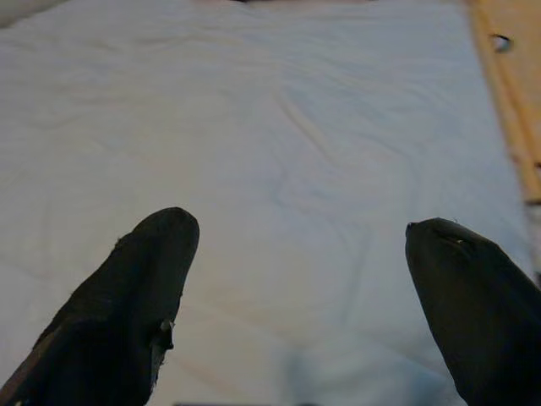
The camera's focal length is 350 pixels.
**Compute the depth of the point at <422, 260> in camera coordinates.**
The depth is 9.2 cm.

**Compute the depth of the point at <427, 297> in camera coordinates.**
The depth is 8.9 cm.

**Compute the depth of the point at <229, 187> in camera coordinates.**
The depth is 35.4 cm.

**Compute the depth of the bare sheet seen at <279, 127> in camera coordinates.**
The depth is 40.3 cm.

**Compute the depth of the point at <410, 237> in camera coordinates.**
The depth is 10.0 cm.

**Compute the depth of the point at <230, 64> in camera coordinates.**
The depth is 52.7 cm.

